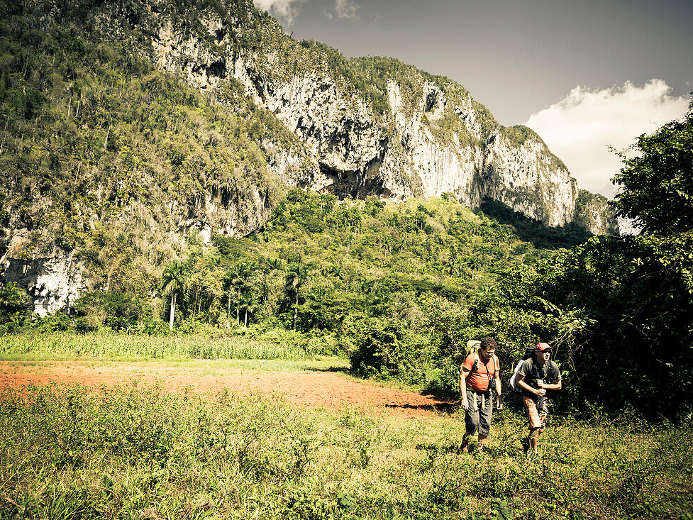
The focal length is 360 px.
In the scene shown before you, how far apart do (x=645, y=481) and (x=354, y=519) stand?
2.89m

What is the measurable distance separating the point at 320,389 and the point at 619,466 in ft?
32.2

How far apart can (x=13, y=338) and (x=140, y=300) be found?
49.3ft

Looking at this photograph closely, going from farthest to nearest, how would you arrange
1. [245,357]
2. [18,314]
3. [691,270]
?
1. [18,314]
2. [245,357]
3. [691,270]

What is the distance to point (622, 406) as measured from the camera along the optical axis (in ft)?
23.4

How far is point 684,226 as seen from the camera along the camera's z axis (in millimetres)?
7007

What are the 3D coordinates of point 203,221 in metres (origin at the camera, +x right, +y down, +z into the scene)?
(-26.17, -6.96, 64.67)

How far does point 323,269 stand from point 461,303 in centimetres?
4106

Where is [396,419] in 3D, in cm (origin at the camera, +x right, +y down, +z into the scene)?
(108, 352, 801)

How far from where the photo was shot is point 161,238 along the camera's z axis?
53.6 metres

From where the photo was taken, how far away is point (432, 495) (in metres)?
3.68

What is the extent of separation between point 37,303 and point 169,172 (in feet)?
99.4

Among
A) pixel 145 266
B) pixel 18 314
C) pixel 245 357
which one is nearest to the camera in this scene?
pixel 245 357

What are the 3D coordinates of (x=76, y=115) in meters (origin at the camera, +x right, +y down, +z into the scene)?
(-42.78, -22.93, 55.42)

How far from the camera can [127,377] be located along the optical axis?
13397mm

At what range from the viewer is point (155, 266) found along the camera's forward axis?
48435 millimetres

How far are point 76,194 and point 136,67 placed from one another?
47.1 metres

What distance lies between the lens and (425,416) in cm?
886

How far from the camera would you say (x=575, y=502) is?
3.38 meters

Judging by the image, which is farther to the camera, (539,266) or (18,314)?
(18,314)

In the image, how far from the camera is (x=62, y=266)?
39.0 m

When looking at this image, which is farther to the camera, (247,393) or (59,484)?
(247,393)

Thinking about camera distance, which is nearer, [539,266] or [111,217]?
[539,266]
